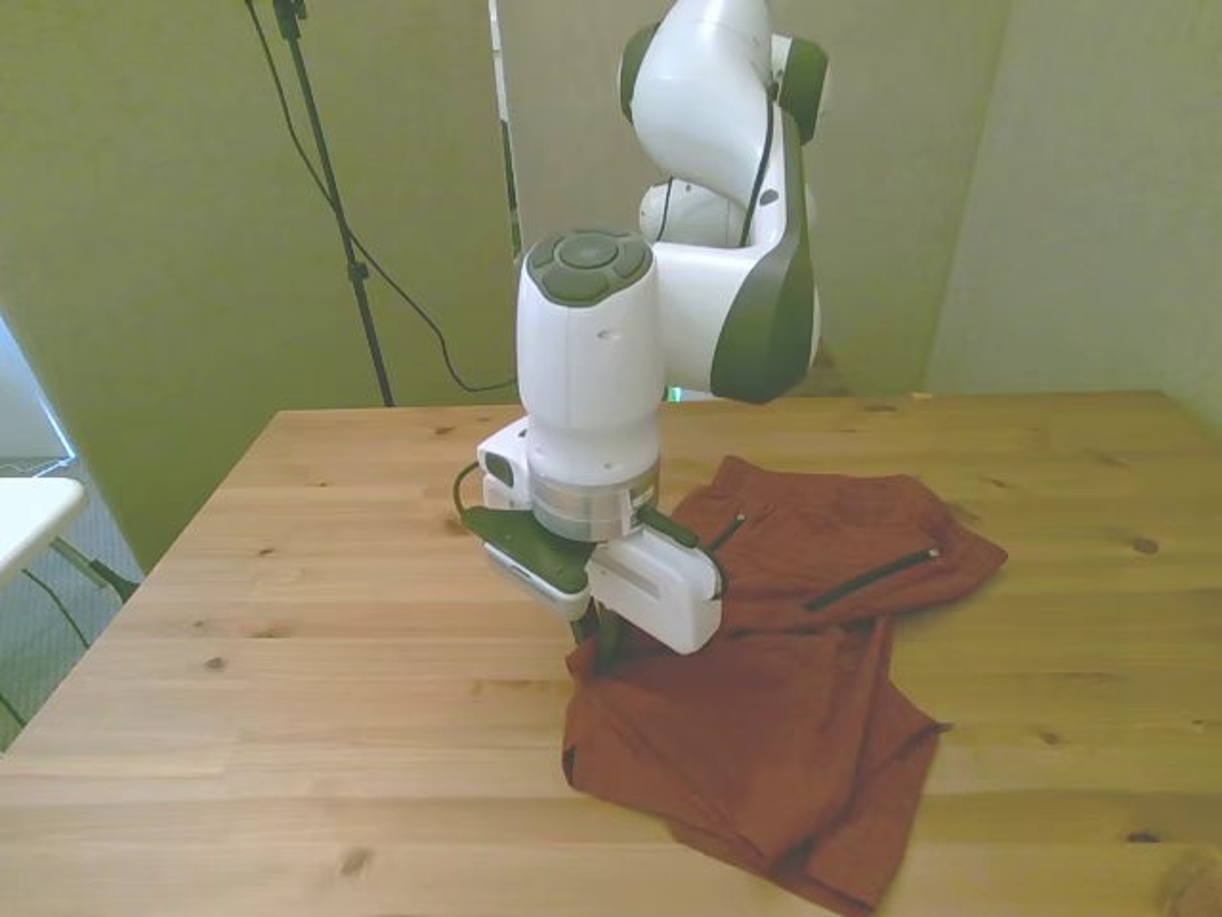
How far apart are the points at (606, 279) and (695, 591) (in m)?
0.202
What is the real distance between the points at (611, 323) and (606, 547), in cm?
17.0
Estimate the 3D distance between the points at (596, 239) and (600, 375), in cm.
7.6
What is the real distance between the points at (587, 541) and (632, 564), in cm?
3.4
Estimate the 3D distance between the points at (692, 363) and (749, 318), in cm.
4.7
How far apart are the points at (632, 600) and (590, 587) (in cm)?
4.2
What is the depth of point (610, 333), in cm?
39.7
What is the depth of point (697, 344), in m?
0.472
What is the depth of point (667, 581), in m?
0.475
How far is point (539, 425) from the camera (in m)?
0.446
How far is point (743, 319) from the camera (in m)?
0.459
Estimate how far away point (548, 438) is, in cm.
44.8
